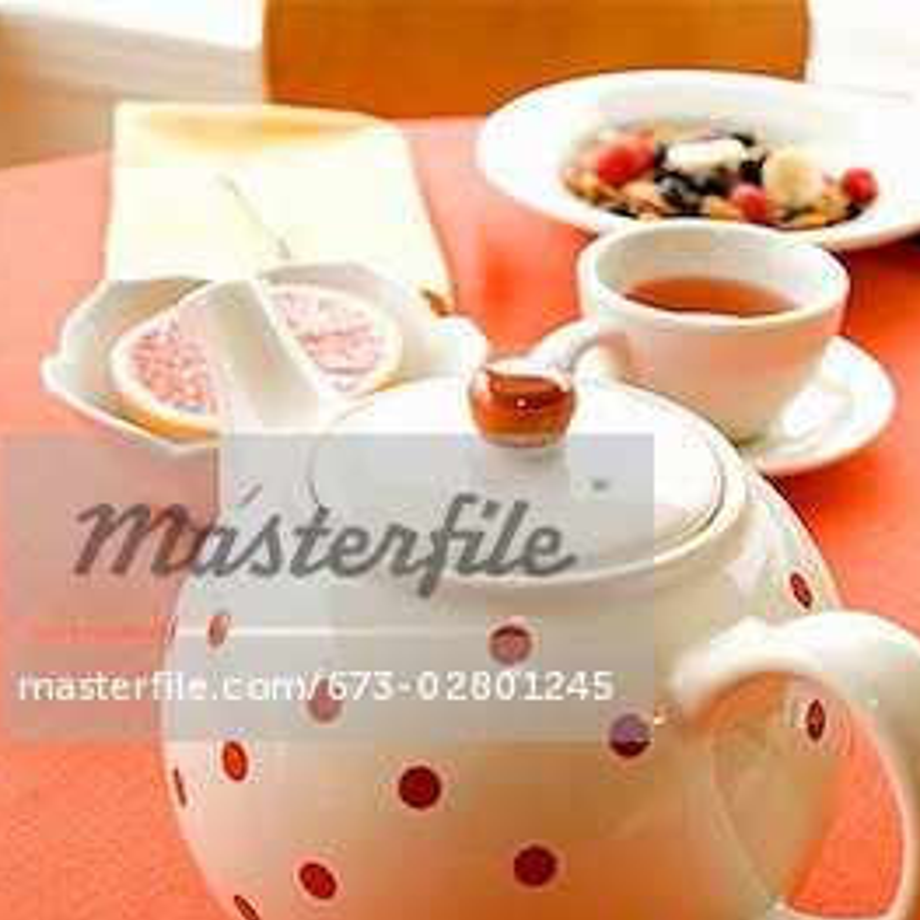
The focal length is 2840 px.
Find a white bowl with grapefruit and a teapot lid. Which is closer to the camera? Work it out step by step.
White bowl with grapefruit: pixel (173, 365), depth ≈ 100.7 cm
Teapot lid: pixel (522, 460), depth ≈ 77.3 cm
Comparison: 77.3 < 100.7
Answer: teapot lid
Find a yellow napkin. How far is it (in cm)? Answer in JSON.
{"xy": [299, 180], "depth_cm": 124.9}
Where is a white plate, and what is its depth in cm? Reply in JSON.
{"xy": [732, 106], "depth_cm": 137.0}
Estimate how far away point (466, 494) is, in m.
0.762
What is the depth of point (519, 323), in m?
1.156
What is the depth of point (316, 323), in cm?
104.8
